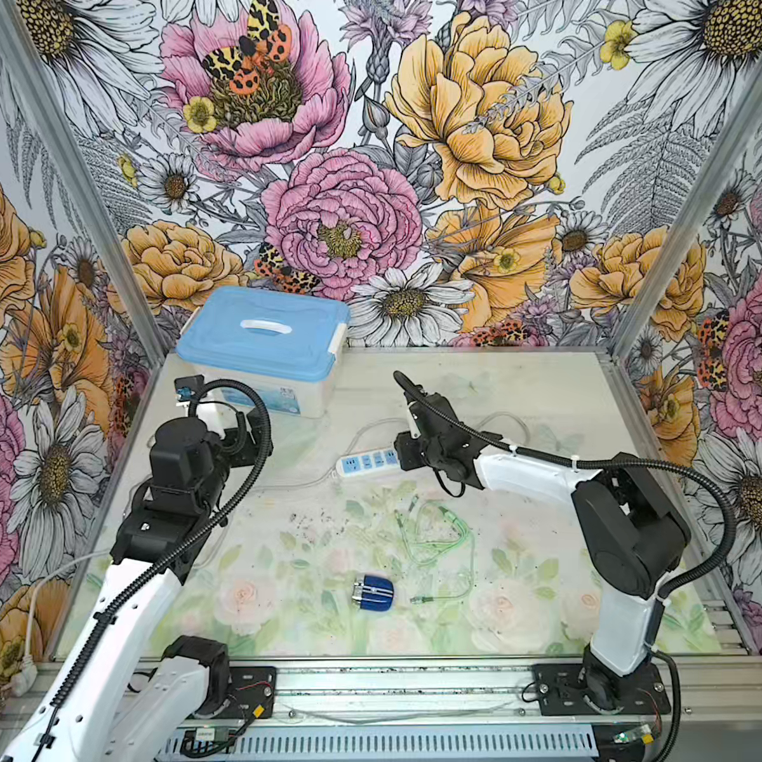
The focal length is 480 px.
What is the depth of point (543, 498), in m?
0.599
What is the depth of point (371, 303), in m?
1.177
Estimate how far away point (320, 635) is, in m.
0.813
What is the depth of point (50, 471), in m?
0.853
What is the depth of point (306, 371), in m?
0.958
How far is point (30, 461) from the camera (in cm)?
80.6
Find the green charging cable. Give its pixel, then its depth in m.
(472, 536), 0.927 m
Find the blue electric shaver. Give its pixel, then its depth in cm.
(375, 593), 82.4 cm
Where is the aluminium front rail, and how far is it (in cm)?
(312, 691), 76.9 cm
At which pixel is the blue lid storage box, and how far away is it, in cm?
(281, 345), 101.0 cm
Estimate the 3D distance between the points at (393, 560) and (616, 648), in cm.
38.9
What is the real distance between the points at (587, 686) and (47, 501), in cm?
91.7
